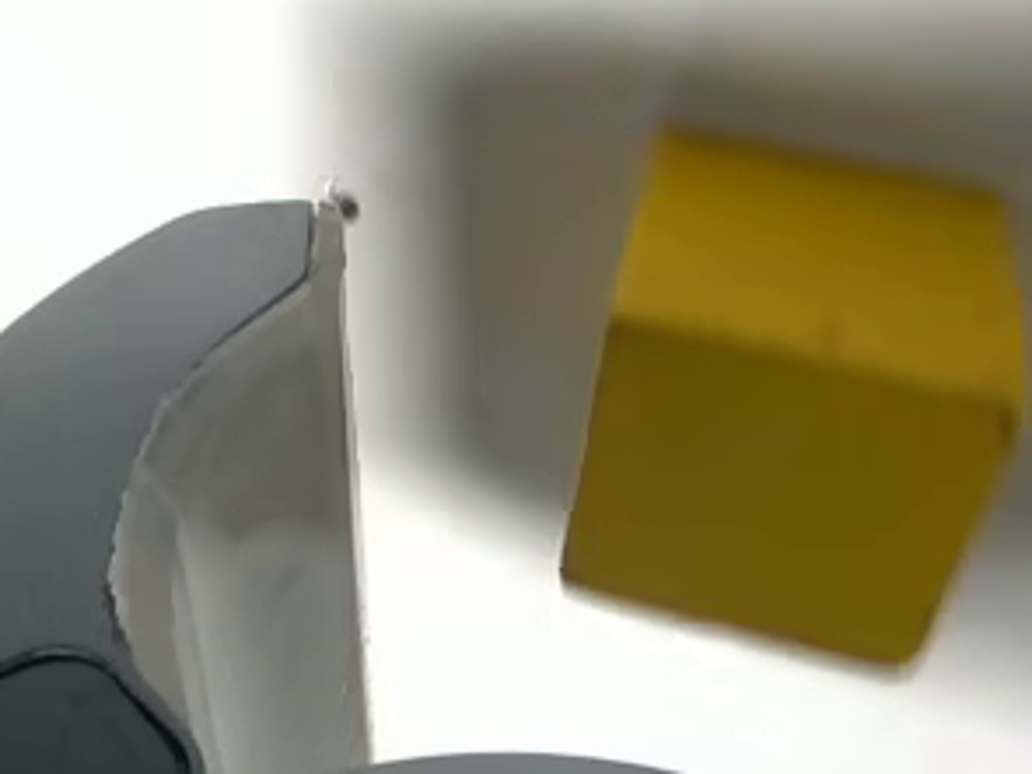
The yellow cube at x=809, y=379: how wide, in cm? approximately 4.0 cm
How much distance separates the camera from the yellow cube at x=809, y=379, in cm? approximately 13.6 cm
